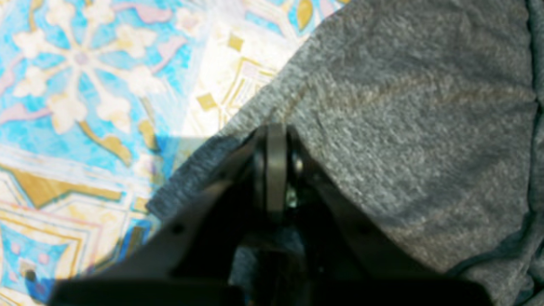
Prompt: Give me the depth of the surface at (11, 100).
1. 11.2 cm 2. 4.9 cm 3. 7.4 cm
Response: 3

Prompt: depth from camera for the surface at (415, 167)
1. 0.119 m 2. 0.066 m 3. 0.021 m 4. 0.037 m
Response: 1

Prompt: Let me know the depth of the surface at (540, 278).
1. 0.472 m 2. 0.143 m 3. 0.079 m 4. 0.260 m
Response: 2

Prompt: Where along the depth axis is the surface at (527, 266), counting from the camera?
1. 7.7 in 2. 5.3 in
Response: 2

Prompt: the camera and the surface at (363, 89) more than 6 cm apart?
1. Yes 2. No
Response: 1

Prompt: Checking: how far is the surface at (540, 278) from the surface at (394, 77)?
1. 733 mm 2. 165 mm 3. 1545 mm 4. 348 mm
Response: 2

